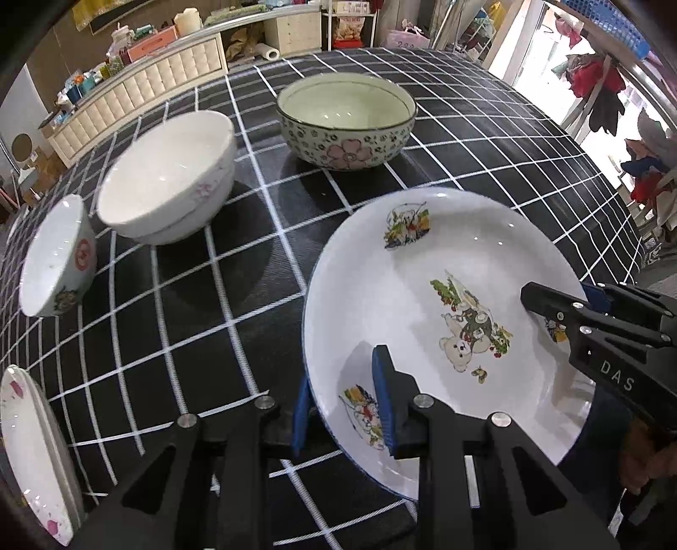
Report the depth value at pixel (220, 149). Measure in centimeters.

12.4 cm

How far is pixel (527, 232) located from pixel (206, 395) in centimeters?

22.4 cm

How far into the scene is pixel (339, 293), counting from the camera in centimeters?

11.9 cm

